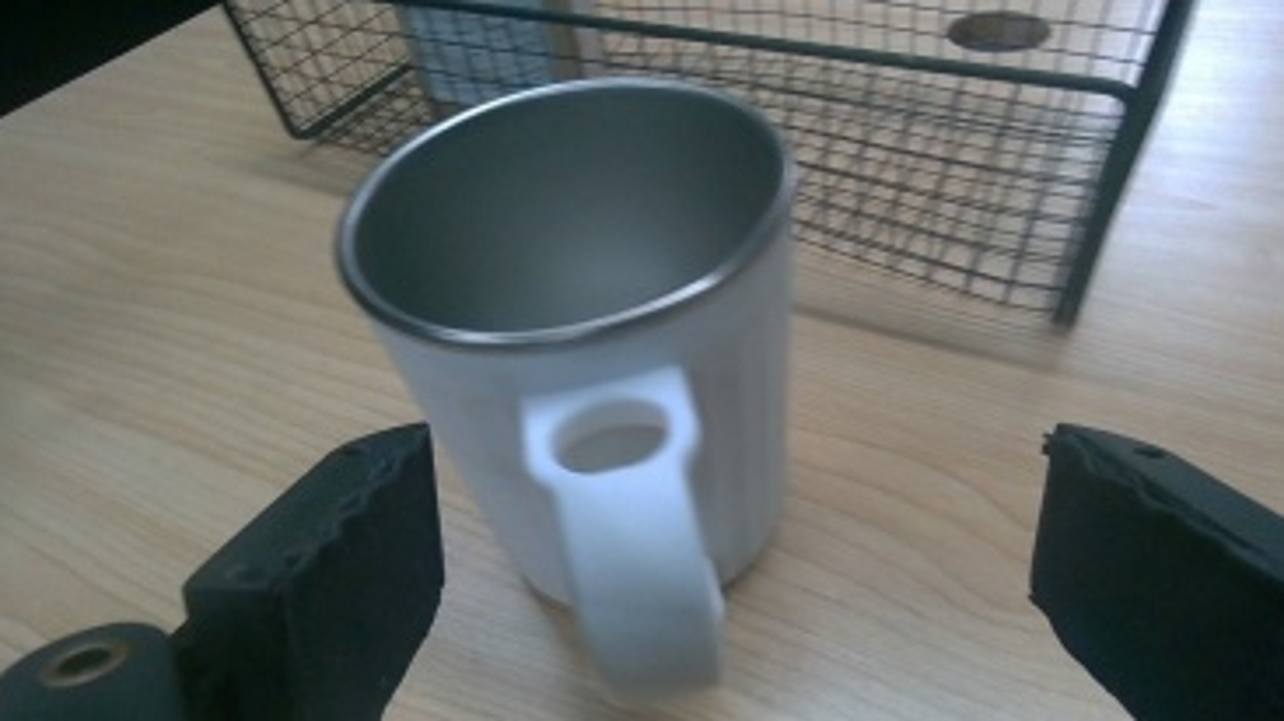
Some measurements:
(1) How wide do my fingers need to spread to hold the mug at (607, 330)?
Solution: 7 cm
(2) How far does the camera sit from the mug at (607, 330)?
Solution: 11 cm
